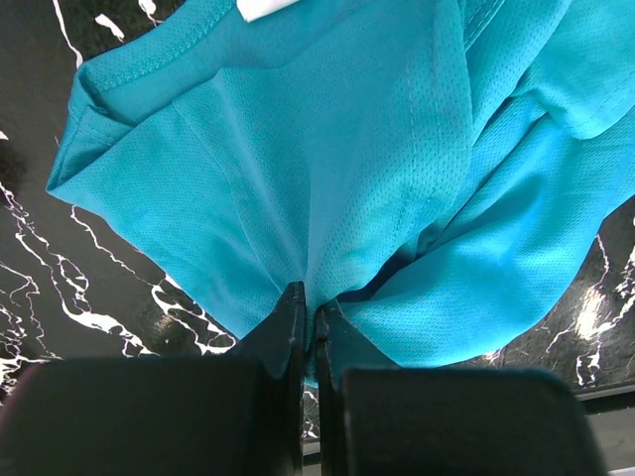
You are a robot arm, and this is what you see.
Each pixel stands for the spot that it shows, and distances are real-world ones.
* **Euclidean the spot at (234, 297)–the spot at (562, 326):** 244 mm.
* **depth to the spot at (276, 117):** 161 mm.
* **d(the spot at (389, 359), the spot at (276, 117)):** 117 mm.
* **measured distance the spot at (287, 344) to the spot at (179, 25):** 139 mm.
